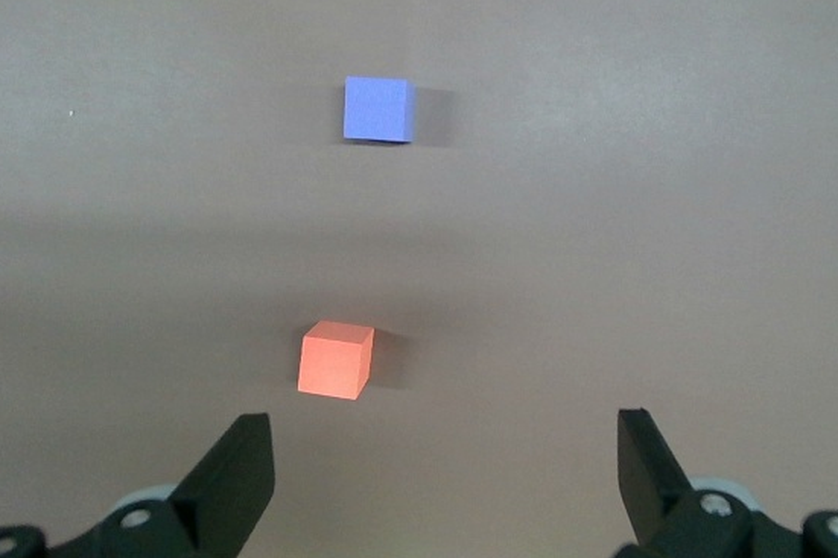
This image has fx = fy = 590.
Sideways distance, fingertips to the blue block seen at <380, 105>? Approximately 8.6 cm left.
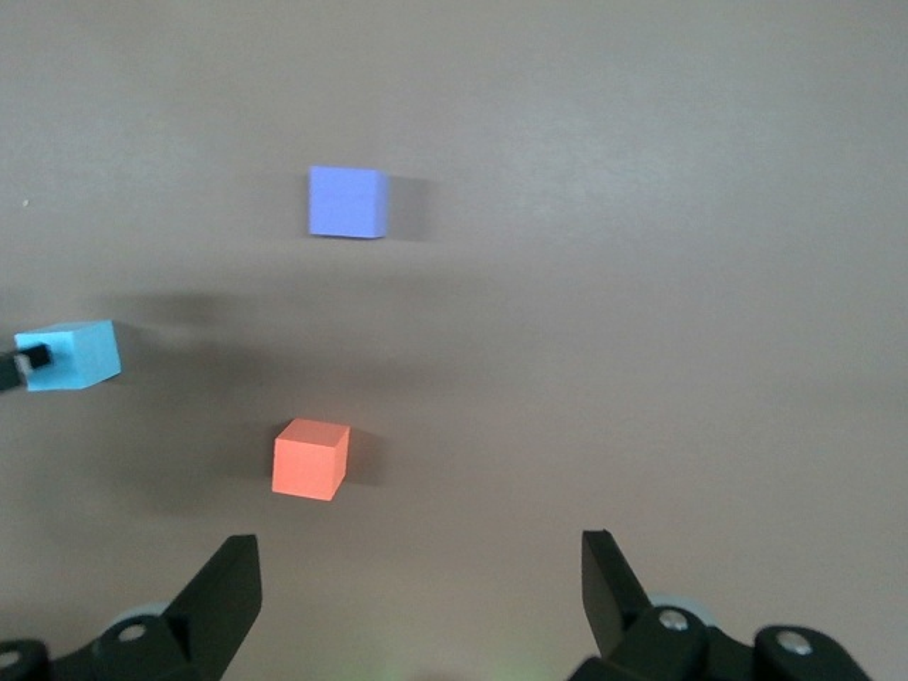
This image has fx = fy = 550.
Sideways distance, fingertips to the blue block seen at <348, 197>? Approximately 8.4 cm left.
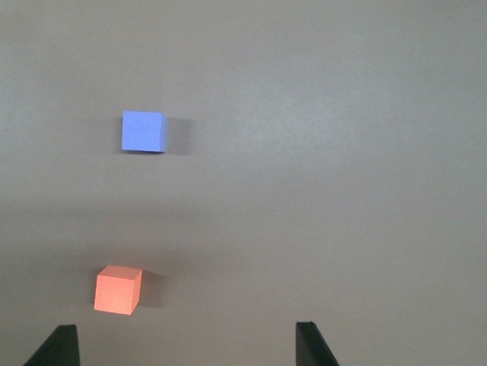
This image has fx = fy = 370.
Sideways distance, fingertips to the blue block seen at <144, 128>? Approximately 8.9 cm left.
